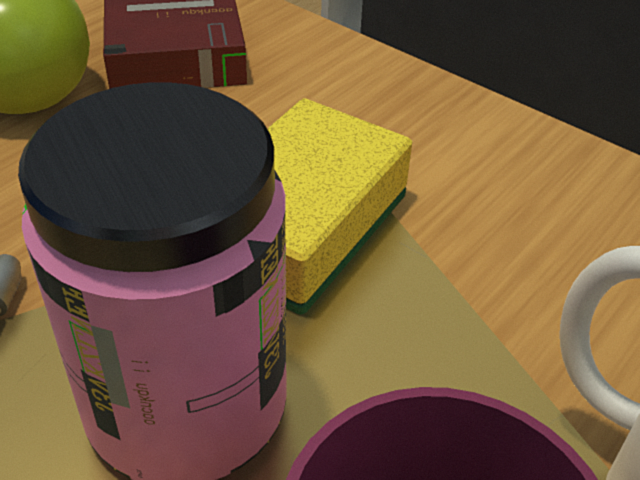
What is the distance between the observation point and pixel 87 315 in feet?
0.719

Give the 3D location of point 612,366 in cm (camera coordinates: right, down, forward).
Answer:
(11.8, 5.1, 32.7)

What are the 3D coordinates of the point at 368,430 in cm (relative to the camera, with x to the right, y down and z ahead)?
(1.3, 5.3, 22.5)

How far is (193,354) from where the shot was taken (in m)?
0.230

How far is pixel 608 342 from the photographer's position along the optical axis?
13.22 inches

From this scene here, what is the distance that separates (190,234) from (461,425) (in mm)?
94

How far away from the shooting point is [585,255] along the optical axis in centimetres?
37.3

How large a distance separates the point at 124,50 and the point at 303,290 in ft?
0.631

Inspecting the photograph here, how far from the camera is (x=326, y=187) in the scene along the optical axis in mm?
348

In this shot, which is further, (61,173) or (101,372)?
(101,372)

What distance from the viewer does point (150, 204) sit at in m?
0.207

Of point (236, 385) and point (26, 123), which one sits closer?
point (236, 385)

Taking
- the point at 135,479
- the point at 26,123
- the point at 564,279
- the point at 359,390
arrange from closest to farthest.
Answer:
1. the point at 135,479
2. the point at 359,390
3. the point at 564,279
4. the point at 26,123

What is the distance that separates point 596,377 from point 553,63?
21.16 inches

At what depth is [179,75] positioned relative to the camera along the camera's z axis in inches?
17.85

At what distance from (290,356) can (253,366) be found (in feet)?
0.248

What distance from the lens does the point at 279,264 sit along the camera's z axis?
24.1cm
